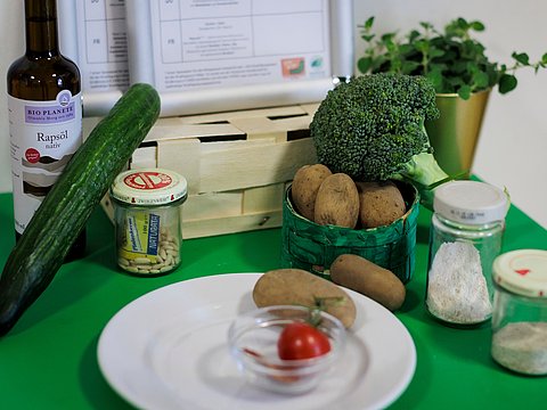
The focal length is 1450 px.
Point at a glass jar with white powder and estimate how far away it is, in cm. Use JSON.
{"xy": [464, 251], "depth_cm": 135.0}
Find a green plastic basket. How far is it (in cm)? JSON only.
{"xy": [348, 240], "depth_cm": 138.2}
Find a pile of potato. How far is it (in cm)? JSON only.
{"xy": [344, 199], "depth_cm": 138.3}
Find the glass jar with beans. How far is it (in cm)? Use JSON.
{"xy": [148, 220], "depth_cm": 140.9}
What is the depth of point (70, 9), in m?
1.499
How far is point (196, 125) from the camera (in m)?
1.527
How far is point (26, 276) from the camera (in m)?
1.314
